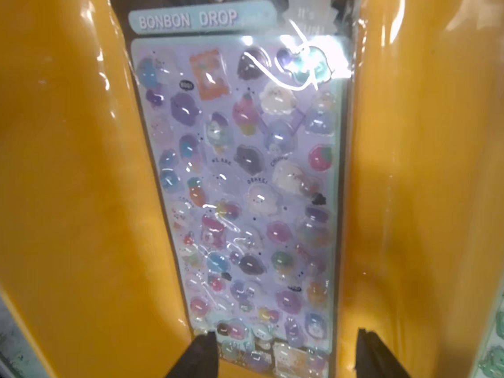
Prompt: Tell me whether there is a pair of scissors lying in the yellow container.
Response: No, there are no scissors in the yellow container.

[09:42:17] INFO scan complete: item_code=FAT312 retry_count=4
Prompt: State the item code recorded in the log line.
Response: The item code is FAT312.

Prompt: What depth does the camera see the purple sticker sheet at pixel (245, 191) at?
Response: 12.9 centimetres, roughly.

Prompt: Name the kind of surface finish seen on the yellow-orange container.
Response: Smooth and glossy

Prompt: Find the left/right offset of the purple sticker sheet at pixel (245, 191) relative to the tips of the gripper.
Response: For the purple sticker sheet at pixel (245, 191): 1.9 centimetres to the left.

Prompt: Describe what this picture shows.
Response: A packaged sheet of small, shiny, colourful puffy stickers lies in a glossy yellow-orange container, with two dark gripper tips at the bottom edge.

Prompt: In the wrist cam, what up/down offset separates the end effector's pointing axis from the purple sticker sheet at pixel (245, 191)?
Response: Roughly 2.6 centimetres up.

